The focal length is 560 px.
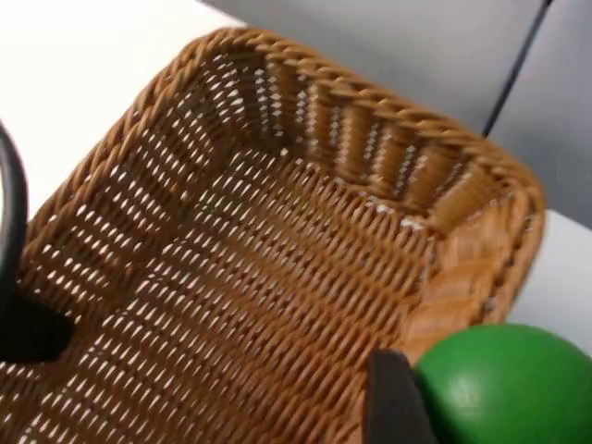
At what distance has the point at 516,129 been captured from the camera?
446mm

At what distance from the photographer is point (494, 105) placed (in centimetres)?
44.1

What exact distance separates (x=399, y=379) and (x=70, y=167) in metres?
0.352

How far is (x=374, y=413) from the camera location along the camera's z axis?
0.296ft

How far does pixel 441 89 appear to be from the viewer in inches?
18.14

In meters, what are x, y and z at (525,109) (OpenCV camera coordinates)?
(0.173, -0.096, 0.425)

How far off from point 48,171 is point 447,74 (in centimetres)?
30.6

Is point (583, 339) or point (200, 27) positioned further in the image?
point (200, 27)

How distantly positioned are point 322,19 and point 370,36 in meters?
0.047

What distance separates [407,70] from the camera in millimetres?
468

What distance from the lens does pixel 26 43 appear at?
0.446m

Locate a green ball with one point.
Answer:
(509, 383)

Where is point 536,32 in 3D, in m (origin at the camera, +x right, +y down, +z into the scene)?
(0.157, -0.134, 0.371)

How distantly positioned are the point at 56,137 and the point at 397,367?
37.0 centimetres

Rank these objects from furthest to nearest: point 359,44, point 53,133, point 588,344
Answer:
point 359,44, point 53,133, point 588,344

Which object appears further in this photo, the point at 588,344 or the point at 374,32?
the point at 374,32

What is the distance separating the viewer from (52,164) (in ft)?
1.310

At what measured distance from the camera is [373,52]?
476 millimetres
